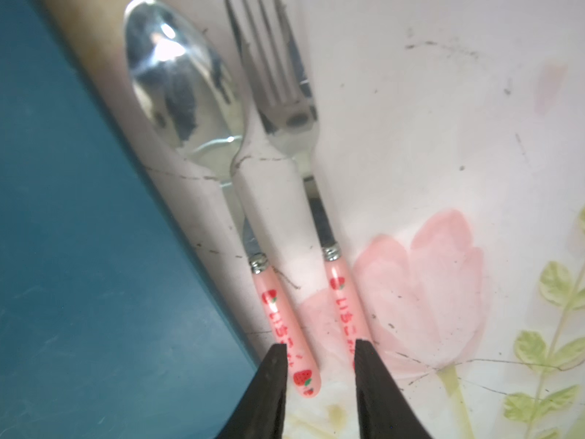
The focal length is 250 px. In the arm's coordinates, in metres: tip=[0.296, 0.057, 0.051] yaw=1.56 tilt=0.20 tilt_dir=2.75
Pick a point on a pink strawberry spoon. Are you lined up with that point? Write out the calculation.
Pink strawberry spoon: pixel (278, 312)
Where the gripper would land: (314, 296)
Error right in the picture ≈ -0.018 m
Error up in the picture ≈ 0.001 m
Picture right, in the arm's axes = (cos(yaw), sin(yaw)) = (cos(1.56), sin(1.56)) = (0.011, 1.000)
Picture up, in the arm's axes = (-sin(yaw), cos(yaw)) = (-1.000, 0.011)
Move = error right · picture right + error up · picture up = -0.018 · (0.011, 1.000) + 0.001 · (-1.000, 0.011) = (-0.001, -0.018) m
Goal = tip + move = (0.296, 0.057) + (-0.001, -0.018) = (0.295, 0.039) m
Distance to move = √((-0.001)² + (-0.018)²) = 0.018 m
Lined up (within 0.02 m)? 0.018 < 0.02, so yes
